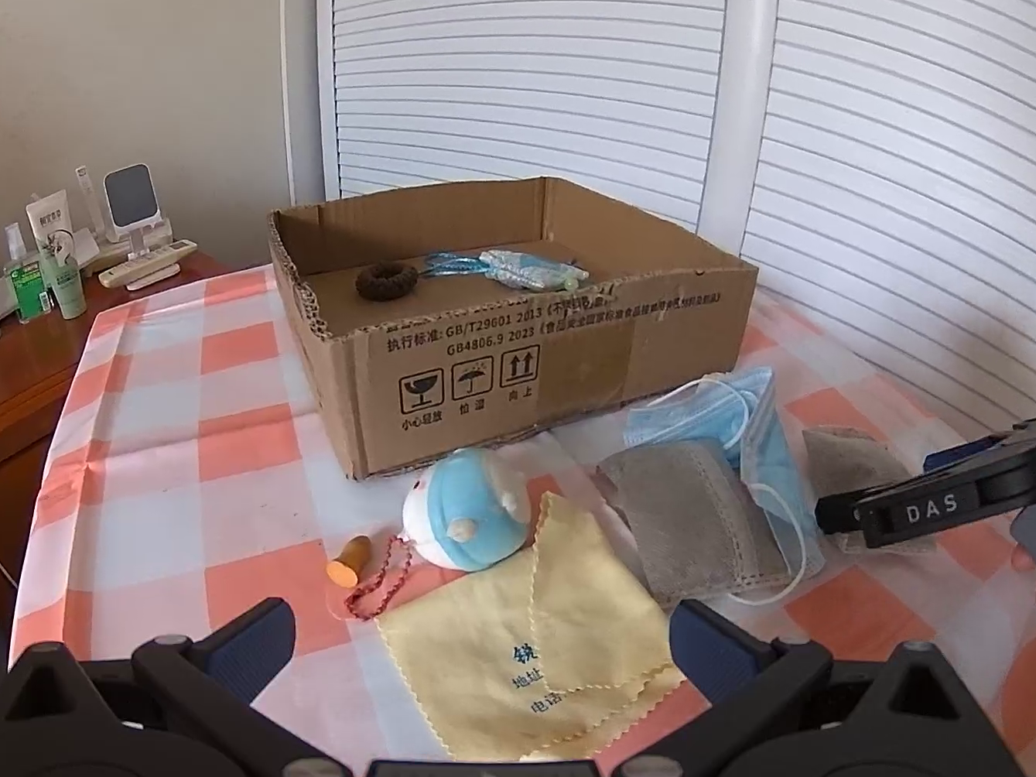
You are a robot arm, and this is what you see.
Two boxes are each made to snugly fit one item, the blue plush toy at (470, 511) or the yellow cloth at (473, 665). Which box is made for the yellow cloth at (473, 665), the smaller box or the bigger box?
the bigger box
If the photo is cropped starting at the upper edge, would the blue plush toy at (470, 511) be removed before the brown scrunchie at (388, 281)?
no
